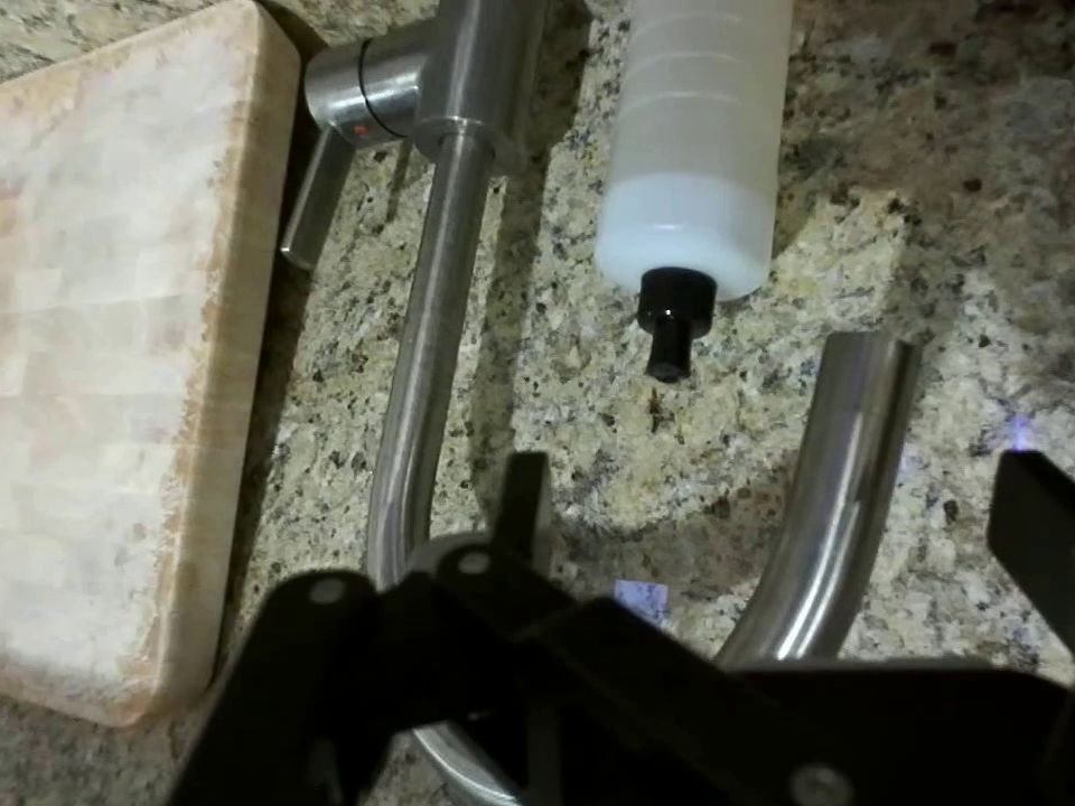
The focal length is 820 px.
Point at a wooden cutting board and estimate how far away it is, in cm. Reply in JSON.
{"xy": [99, 171], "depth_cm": 47.7}
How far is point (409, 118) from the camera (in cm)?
38.9
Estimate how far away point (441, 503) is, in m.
0.380
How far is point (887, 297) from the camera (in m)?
0.311
